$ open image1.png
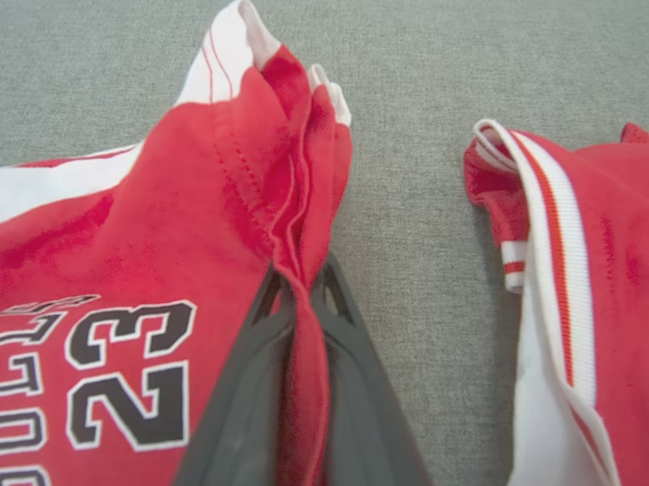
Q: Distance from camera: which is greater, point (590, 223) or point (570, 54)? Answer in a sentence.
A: Point (570, 54) is the farther one.
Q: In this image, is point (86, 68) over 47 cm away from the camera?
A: nope
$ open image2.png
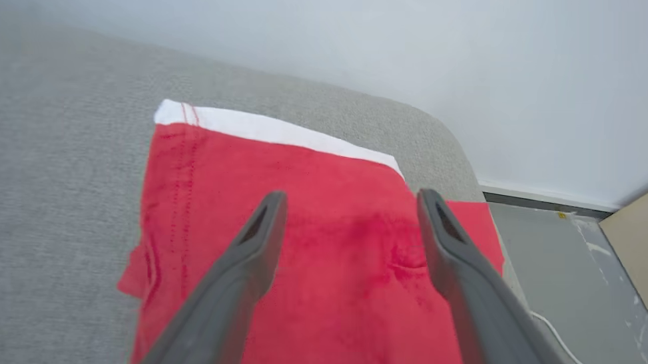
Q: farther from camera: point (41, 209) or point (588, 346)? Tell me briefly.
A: Point (588, 346), by depth.
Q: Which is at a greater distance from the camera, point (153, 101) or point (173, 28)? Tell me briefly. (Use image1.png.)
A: Point (173, 28).
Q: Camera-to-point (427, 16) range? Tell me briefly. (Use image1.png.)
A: 22.7 cm from the camera.
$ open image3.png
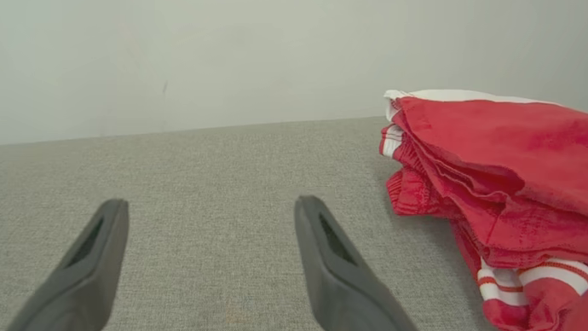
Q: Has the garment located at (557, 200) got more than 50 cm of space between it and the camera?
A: nope
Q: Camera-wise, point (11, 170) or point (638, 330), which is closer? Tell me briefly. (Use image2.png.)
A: point (11, 170)
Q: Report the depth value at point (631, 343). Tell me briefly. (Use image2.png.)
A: Maybe 67.6 cm.
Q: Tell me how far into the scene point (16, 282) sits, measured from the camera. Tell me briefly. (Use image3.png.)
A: Maybe 24.3 cm.
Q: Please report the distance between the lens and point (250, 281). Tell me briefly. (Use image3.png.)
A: Around 25.1 cm.
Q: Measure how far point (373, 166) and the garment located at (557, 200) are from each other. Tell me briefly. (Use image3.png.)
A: Close to 16.7 cm.
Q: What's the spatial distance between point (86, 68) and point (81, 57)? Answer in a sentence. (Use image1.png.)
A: It's about 1.2 cm.
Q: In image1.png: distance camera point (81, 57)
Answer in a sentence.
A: The camera is 21.0 cm from point (81, 57).
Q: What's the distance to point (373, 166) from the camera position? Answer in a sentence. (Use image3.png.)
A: It's roughly 36.9 cm from the lens.
